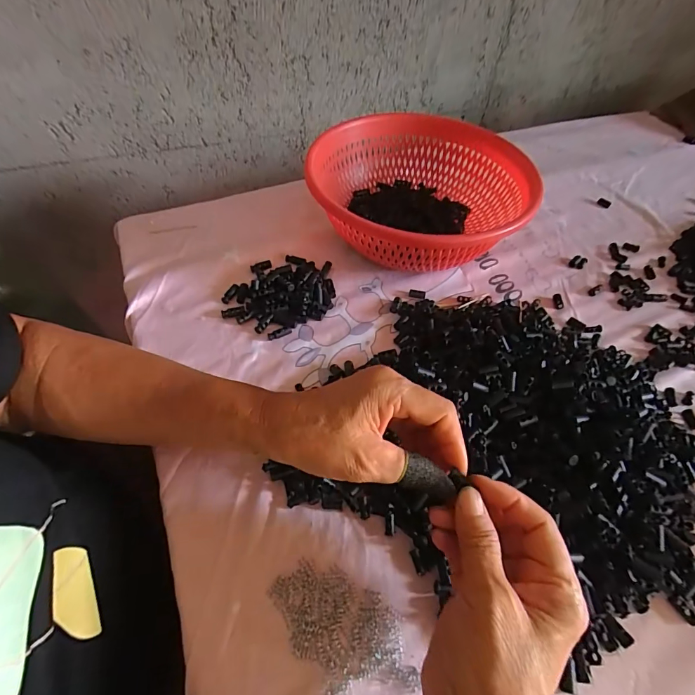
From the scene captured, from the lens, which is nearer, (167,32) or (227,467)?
(227,467)

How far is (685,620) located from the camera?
273 mm

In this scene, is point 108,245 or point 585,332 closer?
point 585,332

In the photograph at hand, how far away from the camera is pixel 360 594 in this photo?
0.894 ft

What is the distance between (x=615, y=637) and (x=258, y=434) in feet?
0.900

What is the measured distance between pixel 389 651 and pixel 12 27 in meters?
0.822

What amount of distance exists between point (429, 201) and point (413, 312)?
0.190 meters

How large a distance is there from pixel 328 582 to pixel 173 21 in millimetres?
746

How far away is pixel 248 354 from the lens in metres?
0.394

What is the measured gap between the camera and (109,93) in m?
0.608

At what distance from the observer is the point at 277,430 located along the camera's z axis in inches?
9.43

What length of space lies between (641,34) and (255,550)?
1.294 m

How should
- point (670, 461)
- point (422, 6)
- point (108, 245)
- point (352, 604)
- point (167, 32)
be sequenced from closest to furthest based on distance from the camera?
point (352, 604) → point (670, 461) → point (167, 32) → point (422, 6) → point (108, 245)

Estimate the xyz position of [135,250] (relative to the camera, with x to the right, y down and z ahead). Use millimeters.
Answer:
(-260, -118, 479)

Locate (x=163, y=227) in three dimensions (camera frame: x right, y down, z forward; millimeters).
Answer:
(-236, -155, 502)

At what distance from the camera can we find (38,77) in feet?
1.845

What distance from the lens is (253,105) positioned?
0.698 metres

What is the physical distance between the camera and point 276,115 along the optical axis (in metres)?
0.714

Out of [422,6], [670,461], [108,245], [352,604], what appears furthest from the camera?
[108,245]

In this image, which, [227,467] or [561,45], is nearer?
[227,467]

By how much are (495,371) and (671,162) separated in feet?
1.939

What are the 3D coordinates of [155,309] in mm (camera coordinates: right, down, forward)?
(-204, -40, 417)

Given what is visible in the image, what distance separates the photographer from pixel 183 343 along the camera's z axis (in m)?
0.399
